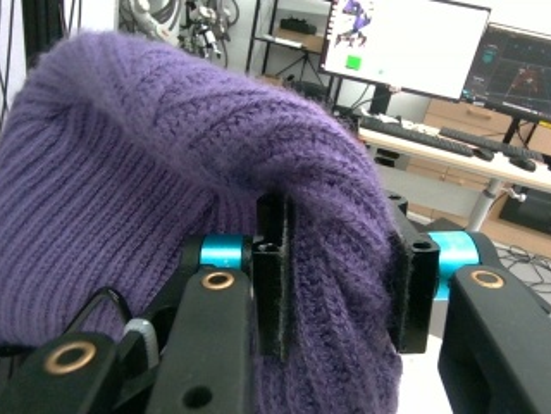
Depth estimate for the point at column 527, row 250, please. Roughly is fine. 2.37 m
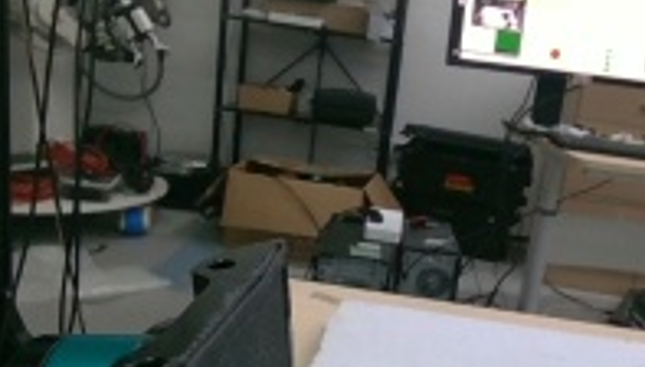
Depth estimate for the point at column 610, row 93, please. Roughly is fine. 2.56 m
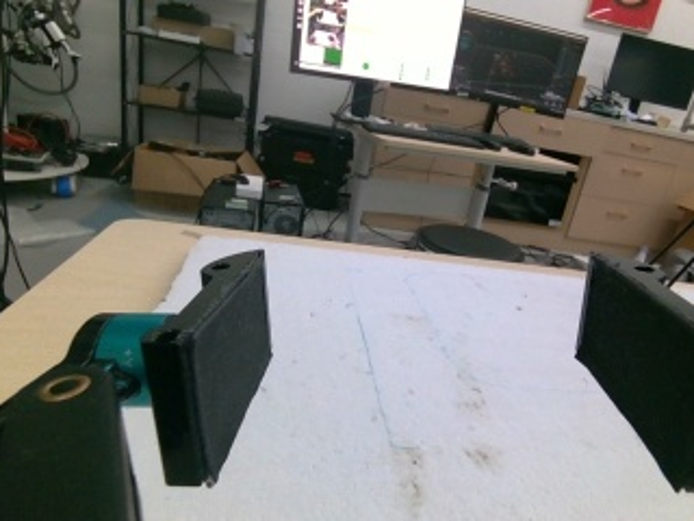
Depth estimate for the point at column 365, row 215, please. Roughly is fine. 2.73 m
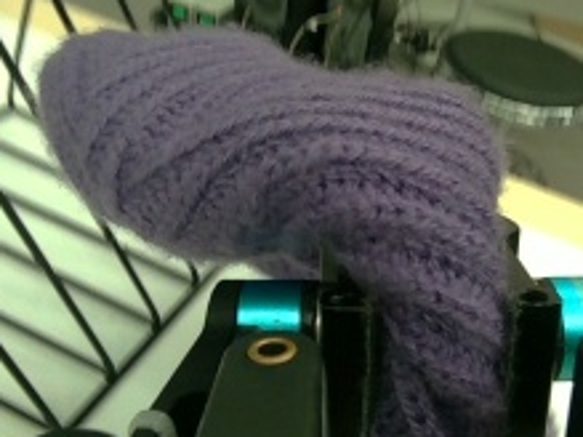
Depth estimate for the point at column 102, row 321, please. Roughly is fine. 0.28 m
